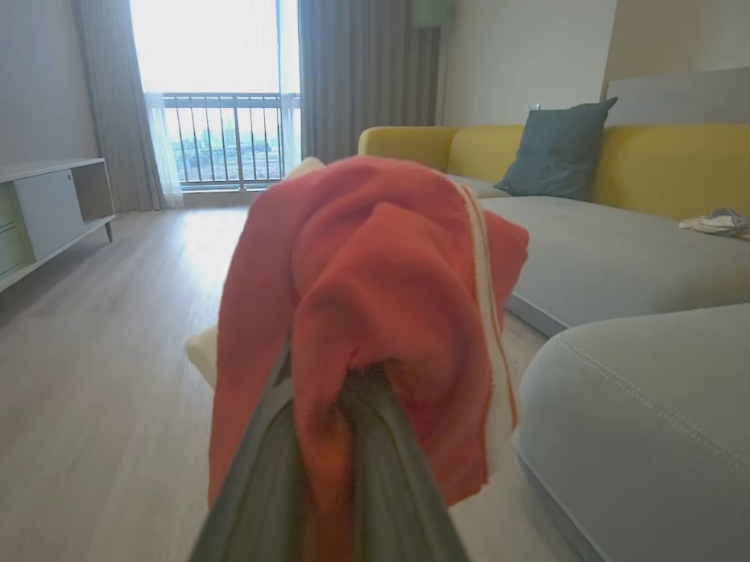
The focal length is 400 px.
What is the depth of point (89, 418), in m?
0.94
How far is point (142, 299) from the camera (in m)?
1.58
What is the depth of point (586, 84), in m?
1.99
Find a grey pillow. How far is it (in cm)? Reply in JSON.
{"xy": [552, 170], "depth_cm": 170.5}
